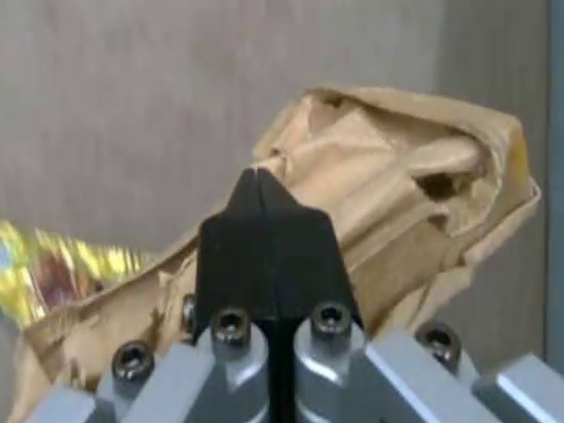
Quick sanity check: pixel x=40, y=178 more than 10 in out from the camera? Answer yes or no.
Yes
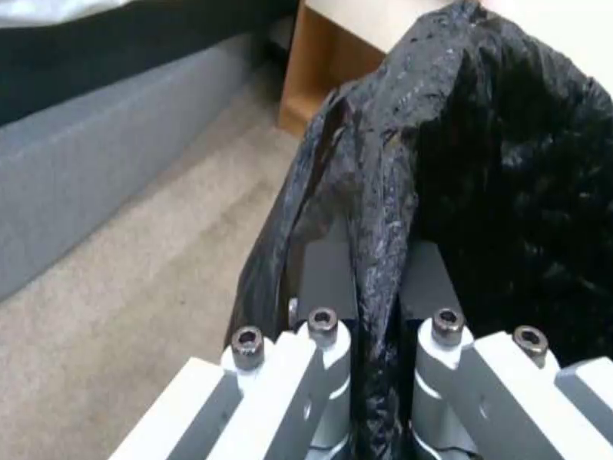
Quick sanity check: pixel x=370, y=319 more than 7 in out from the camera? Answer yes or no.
No
